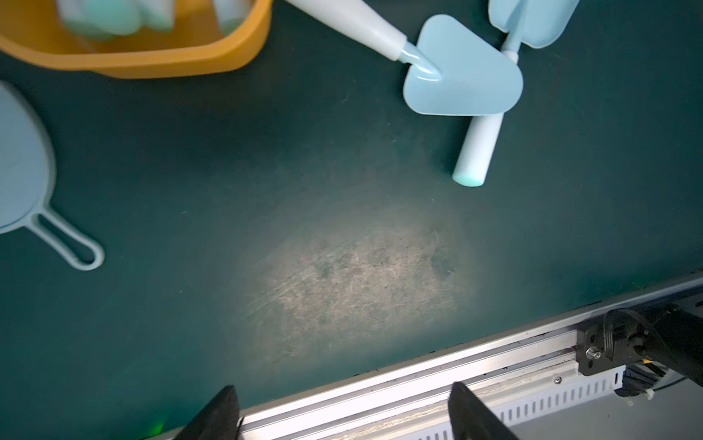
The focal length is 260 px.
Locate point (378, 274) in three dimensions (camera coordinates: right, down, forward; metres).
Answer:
(0.027, 0.052, 0.264)

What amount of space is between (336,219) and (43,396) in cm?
32.8

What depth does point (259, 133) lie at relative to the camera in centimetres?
21.9

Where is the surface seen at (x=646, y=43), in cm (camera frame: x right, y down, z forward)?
(26.8, -15.0, 25.4)

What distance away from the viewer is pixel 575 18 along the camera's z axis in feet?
0.786

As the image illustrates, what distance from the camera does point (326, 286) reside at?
258 millimetres

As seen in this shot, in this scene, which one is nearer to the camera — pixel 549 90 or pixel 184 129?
pixel 184 129

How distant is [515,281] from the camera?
0.956 ft

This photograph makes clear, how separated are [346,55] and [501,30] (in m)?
0.131

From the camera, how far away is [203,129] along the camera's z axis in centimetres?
21.1

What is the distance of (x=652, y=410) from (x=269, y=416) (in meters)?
0.534

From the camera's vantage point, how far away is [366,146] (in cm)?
23.5

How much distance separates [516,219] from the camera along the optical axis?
274 mm

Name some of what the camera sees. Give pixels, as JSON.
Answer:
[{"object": "light blue dustpan", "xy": [5, 167]}]

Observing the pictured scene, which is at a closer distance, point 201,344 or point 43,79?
point 43,79

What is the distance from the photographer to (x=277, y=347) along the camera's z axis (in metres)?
0.264

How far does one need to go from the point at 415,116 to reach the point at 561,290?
0.253 metres

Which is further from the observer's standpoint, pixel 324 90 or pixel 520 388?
pixel 520 388
